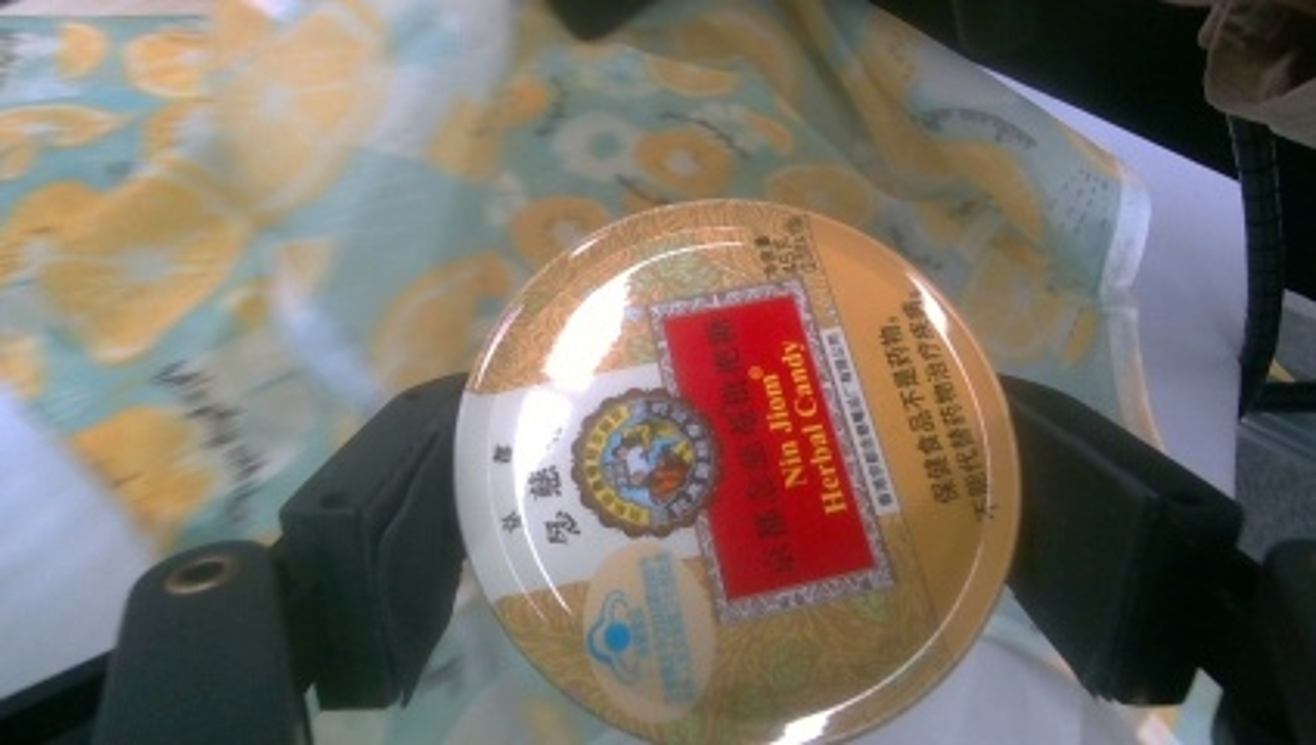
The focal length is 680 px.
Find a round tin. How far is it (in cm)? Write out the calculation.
Pixel: (737, 467)
Edges: (457, 471), (1016, 471)
Span in the image = 1016 - 457 = 559 px
True span ≈ 5.9 cm
Depth = focal length × true span / span in the image = 680 × 5.9 / 559 = 7.2 cm
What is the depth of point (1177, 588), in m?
0.067
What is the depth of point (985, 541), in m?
0.069
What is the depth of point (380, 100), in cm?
31.6
